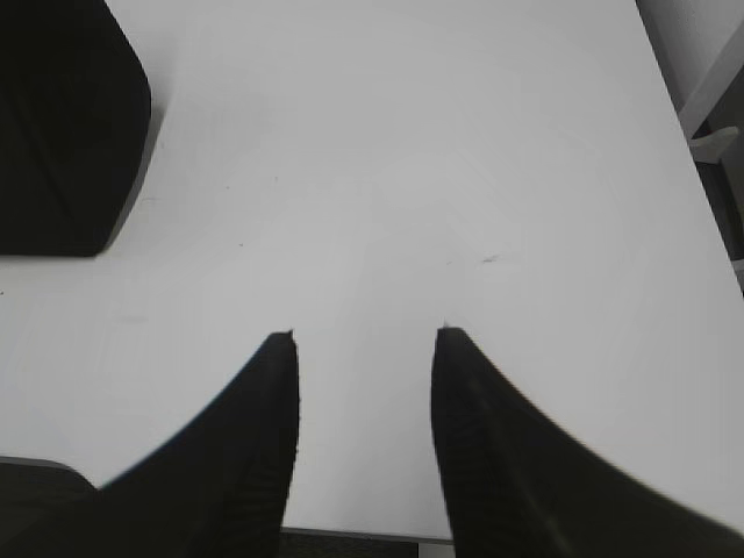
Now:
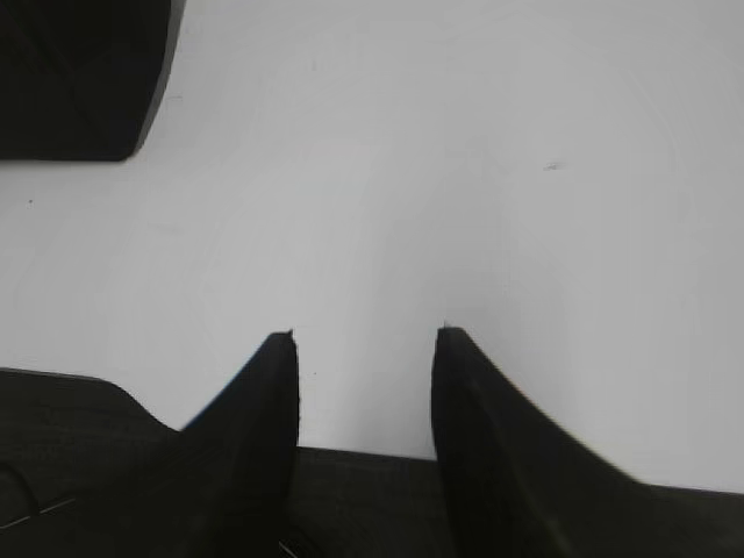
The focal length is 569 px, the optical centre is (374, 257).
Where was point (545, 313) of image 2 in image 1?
hidden
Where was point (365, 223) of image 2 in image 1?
[322, 307]
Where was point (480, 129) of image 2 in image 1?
[424, 225]
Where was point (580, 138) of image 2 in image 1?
[510, 232]
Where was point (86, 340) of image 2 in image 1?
[43, 426]
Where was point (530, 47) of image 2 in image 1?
[463, 159]
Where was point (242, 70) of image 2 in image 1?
[211, 177]
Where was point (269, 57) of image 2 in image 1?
[236, 166]
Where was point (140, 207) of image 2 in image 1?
[107, 297]
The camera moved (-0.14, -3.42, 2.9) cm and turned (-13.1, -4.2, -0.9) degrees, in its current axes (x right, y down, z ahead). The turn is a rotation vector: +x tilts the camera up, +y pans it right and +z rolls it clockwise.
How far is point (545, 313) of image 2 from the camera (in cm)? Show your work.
In image 1: hidden, so can't triangulate
Depth by eye: about 34.0 cm
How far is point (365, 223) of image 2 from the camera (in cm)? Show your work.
In image 1: (322, 307)
Lens distortion: small
Without the rotation = (322, 307) rotated by (13.1, 4.2, 0.9) degrees = (364, 176)
Shift in y = 176 - 223 = -47 px
Pixels from centre = 176 - 257 = -81 px
Depth = (focal length * move down - pixels from centre * move ahead) / shift = (569 * (-3.42) - (-81) * 2.9) / (-47) = (-1945.98 - (-234.9)) / (-47) = -1711.08 / (-47) = 36.4 cm
